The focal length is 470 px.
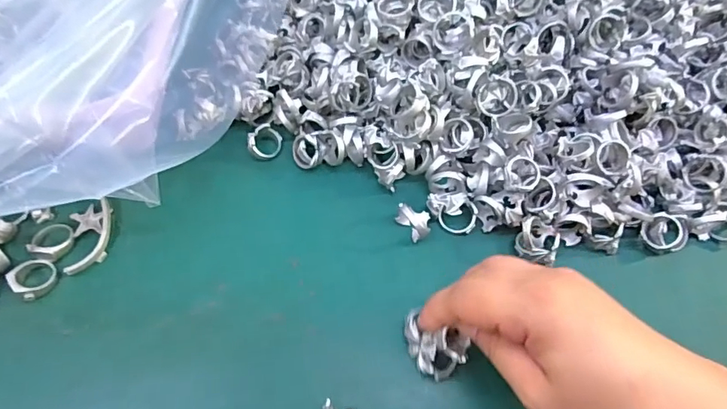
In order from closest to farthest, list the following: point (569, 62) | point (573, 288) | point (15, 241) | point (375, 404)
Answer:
point (573, 288) < point (375, 404) < point (15, 241) < point (569, 62)

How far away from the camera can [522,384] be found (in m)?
0.22

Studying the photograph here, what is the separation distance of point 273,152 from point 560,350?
0.23 meters

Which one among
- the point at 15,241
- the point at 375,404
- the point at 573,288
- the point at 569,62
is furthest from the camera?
the point at 569,62

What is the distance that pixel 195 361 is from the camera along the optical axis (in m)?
0.27

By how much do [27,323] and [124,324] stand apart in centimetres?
5.5

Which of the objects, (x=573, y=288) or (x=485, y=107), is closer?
(x=573, y=288)

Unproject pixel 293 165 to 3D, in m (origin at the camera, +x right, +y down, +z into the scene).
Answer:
(-0.050, -0.028, 0.337)

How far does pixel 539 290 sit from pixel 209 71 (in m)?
0.29

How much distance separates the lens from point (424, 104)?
0.31 metres

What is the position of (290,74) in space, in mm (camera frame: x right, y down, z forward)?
(-53, -95, 345)

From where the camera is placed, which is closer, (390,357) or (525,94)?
(390,357)

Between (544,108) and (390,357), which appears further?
(544,108)

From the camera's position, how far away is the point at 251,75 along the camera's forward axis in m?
0.36

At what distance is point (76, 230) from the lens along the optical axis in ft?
0.99

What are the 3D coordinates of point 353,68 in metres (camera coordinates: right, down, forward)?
(-0.007, -0.097, 0.335)

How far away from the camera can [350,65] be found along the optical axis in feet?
1.10

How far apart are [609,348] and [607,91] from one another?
0.646ft

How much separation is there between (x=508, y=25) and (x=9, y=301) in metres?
0.37

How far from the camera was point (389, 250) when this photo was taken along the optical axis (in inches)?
12.11

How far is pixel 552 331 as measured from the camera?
202 mm

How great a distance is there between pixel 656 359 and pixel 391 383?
5.23 inches

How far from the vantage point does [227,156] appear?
339 mm
